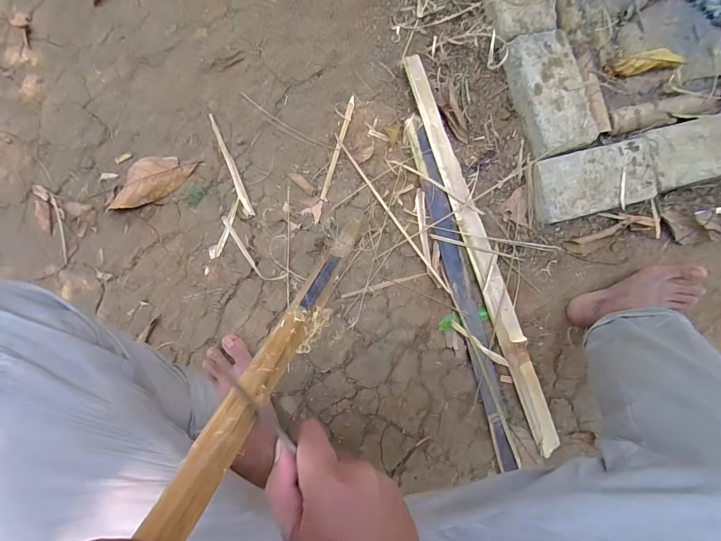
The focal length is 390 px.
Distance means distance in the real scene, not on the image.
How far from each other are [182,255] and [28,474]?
0.427 metres

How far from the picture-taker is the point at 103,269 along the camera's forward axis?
686 millimetres

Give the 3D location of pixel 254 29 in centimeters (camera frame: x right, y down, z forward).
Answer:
(-20.0, -45.4, 74.0)

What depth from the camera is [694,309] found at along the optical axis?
785 millimetres

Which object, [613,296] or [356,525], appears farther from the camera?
[613,296]

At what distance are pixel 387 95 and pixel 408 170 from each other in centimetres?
15.3

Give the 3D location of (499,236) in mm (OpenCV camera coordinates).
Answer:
(249, -62, 703)

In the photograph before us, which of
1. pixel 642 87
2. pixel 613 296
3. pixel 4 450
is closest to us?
pixel 4 450

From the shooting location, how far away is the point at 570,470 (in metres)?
0.357

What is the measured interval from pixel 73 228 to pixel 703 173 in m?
1.122

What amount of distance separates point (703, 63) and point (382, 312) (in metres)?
0.770

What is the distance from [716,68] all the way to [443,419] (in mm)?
840

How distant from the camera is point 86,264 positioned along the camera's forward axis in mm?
685

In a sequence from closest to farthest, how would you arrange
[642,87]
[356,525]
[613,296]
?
1. [356,525]
2. [613,296]
3. [642,87]

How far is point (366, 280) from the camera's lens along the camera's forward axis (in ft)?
2.225

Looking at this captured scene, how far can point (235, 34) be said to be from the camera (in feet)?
2.414

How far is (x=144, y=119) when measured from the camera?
710 millimetres

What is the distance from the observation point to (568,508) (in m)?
0.319

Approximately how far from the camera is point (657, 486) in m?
0.307

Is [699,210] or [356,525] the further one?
[699,210]

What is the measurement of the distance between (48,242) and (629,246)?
105.0cm

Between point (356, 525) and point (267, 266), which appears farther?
point (267, 266)

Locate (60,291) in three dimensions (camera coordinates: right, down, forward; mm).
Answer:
(-518, 36, 678)
